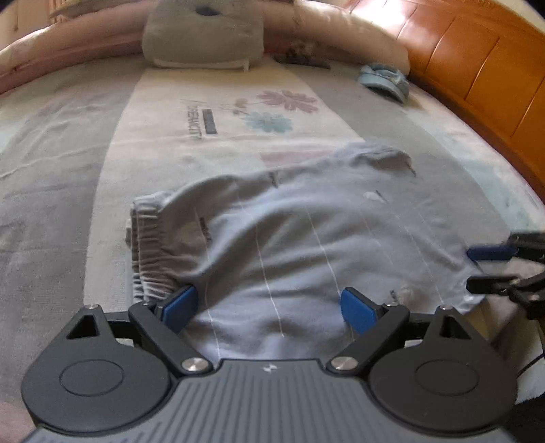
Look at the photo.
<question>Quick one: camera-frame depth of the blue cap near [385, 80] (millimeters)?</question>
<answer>578</answer>
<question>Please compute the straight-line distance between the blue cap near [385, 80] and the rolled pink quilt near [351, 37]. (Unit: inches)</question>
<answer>11.8</answer>
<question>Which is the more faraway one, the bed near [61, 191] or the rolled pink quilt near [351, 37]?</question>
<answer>rolled pink quilt</answer>
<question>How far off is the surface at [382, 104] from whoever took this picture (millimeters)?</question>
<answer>513</answer>
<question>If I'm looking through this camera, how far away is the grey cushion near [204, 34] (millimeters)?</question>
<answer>439</answer>
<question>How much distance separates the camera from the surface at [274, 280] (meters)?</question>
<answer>0.159</answer>
